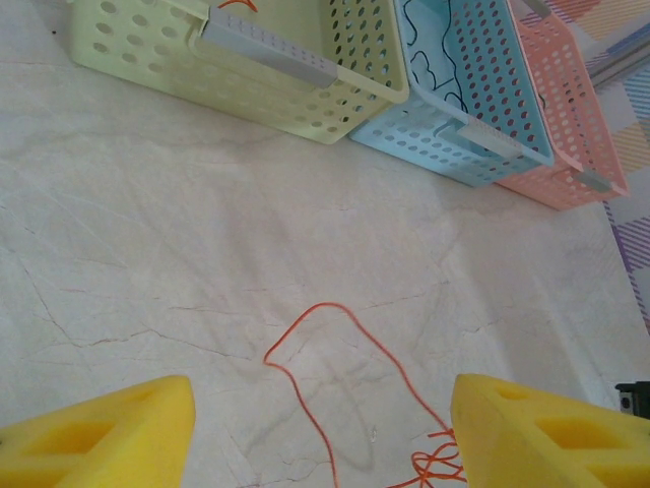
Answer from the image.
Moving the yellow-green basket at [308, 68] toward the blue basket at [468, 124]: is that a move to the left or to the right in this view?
right
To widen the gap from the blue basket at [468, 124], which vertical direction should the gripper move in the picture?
down
